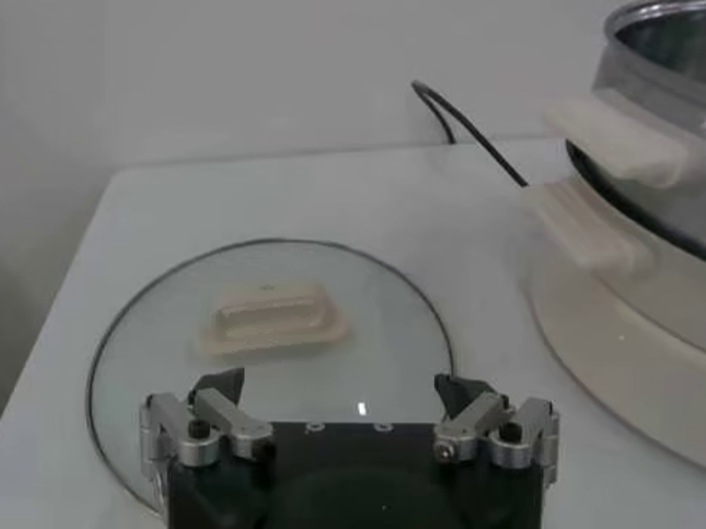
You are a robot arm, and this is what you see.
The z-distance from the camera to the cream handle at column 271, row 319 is 0.34m.
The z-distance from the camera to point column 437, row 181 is 0.58m.
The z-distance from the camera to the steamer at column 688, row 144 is 0.23m.
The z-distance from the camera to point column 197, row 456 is 0.14m.
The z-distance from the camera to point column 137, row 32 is 0.49m.
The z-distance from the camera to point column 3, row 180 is 0.55m.
